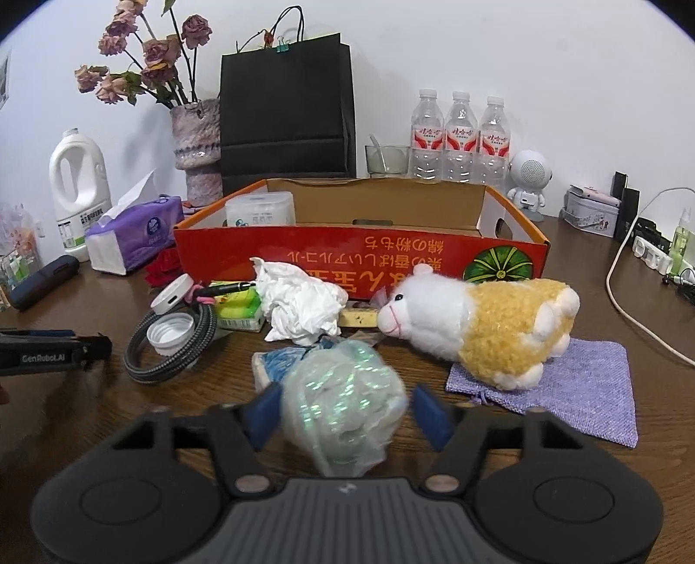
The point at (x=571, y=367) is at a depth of 7 inches.
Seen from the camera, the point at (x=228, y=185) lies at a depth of 23 inches.
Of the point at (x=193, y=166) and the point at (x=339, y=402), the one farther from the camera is the point at (x=193, y=166).
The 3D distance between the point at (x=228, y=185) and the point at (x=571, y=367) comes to 25 inches.
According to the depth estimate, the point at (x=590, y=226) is 19 inches from the camera.
